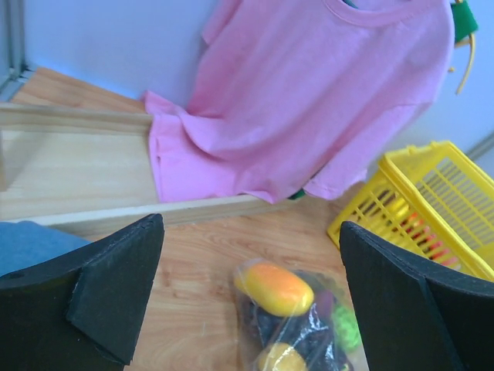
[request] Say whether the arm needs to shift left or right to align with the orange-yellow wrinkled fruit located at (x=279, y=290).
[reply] right
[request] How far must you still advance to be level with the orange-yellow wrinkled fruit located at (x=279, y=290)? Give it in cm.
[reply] 8.2 cm
